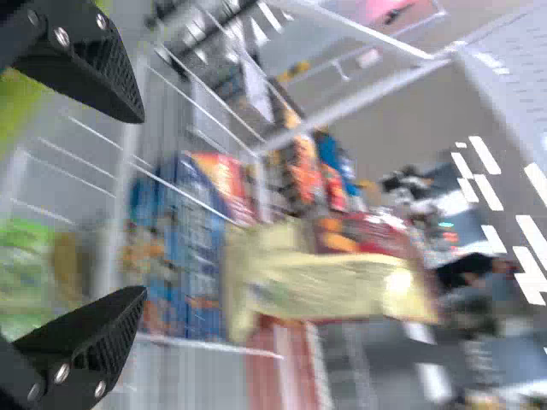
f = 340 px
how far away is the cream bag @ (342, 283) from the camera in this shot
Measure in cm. 35.7 cm
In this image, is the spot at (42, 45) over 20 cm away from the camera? No
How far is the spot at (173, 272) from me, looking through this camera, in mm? 429 mm
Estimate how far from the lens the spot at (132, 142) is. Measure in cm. 34.3 cm
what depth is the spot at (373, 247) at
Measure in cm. 38.7 cm
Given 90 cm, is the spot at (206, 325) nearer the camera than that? Yes
